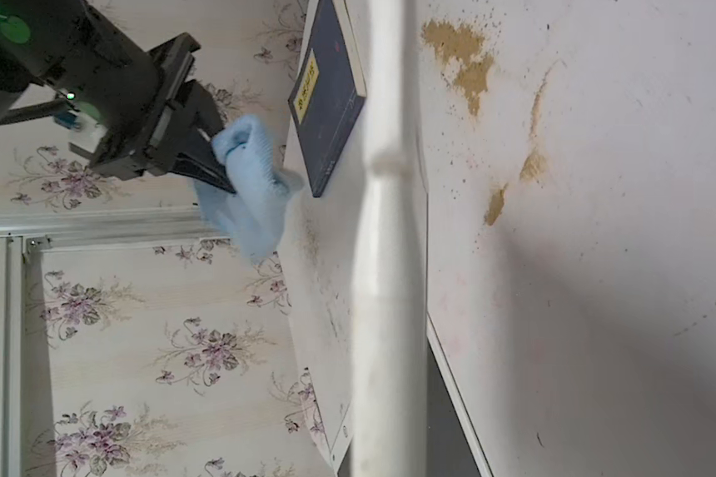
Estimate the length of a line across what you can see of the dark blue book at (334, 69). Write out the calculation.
True size ≈ 19.5 cm
Edge pixels: (307, 179), (349, 9)
Size in the image = √((349 - 307)² + (179 - 9)²) = 175 px
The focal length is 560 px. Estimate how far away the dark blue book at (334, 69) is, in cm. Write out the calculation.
Depth = focal length · true size / size in the image = 560 · 19.5 / 175 = 62.4 cm
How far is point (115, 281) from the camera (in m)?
0.882
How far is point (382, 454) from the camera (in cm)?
6.5
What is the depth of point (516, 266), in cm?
34.4
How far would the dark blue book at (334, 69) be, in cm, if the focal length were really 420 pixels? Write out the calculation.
Depth = focal length · true size / size in the image = 420 · 19.5 / 175 = 46.8 cm
